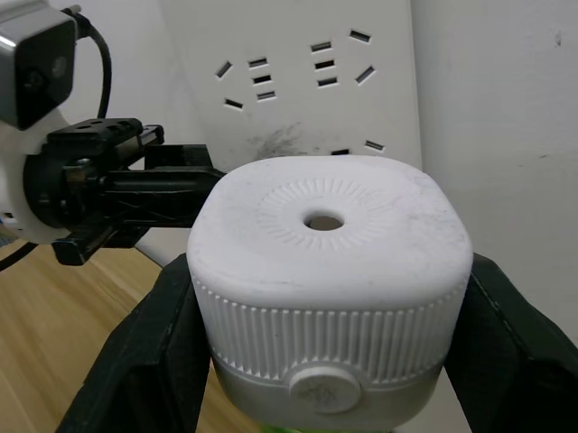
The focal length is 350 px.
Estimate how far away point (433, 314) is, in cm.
6.2
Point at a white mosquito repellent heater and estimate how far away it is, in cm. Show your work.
Location: (330, 262)
Endpoints: (196, 293), (463, 293)
Span in the image = 463 − 196 = 267 px
True span ≈ 5.0 cm
Depth = focal length × true span ÷ span in the image = 350 × 5.0 ÷ 267 = 6.6 cm
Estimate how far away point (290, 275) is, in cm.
6.0
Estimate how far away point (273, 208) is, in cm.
7.9
